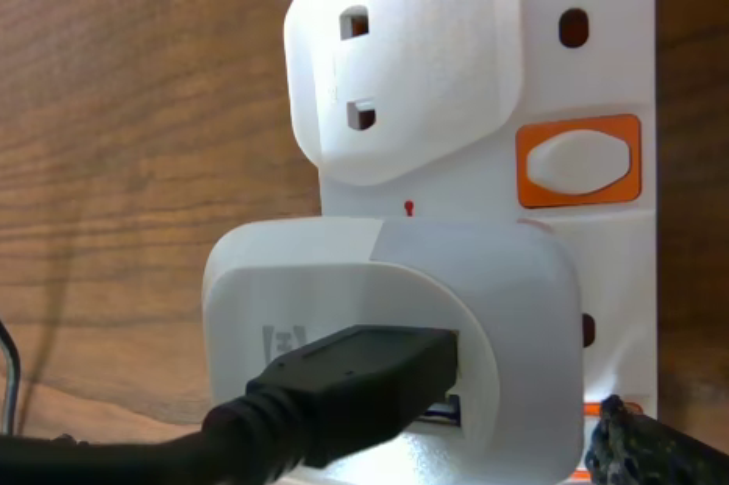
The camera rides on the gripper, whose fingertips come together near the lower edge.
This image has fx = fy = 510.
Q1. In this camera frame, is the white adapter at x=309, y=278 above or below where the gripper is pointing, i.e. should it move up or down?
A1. up

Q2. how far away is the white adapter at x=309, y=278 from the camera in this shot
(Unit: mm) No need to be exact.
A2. 80

